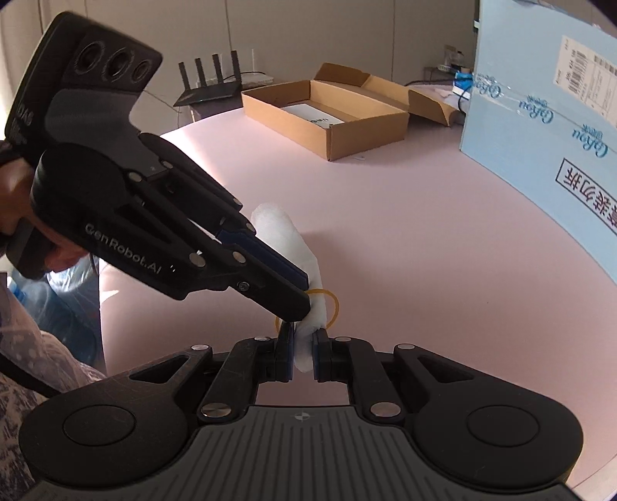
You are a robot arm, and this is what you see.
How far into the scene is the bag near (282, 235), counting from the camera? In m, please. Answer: 0.206 m.
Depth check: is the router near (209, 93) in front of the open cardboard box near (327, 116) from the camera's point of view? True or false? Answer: False.
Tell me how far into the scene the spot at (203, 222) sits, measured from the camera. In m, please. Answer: 0.162 m.
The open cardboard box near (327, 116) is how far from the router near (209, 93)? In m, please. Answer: 0.902 m.
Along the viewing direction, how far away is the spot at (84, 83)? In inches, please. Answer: 3.5 in.
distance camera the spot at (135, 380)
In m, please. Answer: 0.063 m.
